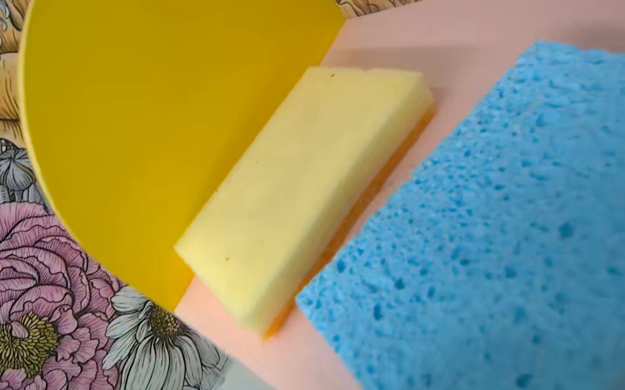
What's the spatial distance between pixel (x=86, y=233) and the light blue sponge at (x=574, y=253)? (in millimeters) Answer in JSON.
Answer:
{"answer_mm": 168}
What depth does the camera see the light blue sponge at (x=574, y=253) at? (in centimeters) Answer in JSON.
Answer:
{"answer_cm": 11.0}
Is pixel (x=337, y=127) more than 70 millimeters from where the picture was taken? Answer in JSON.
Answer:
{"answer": true}
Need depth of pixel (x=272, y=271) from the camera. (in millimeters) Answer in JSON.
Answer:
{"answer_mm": 151}
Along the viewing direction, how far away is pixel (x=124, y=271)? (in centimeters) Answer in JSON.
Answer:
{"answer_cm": 17.6}
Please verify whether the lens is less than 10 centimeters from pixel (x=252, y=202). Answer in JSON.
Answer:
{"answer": false}
